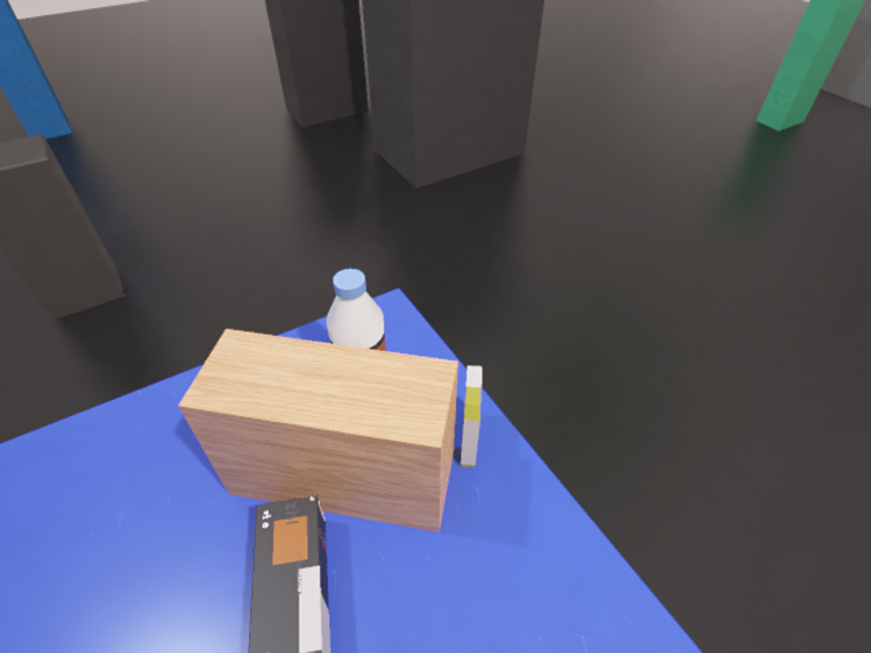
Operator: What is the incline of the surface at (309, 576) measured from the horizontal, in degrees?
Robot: About 0°
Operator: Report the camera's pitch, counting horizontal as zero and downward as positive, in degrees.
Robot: About 46°
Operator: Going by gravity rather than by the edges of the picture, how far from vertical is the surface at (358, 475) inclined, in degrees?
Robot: About 0°
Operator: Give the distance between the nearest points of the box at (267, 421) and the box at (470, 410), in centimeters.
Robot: About 0.9 centimetres
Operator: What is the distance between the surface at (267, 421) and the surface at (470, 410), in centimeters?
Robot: About 18.7 centimetres
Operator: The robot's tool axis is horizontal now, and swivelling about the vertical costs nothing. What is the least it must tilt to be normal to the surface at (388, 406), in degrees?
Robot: About 90°
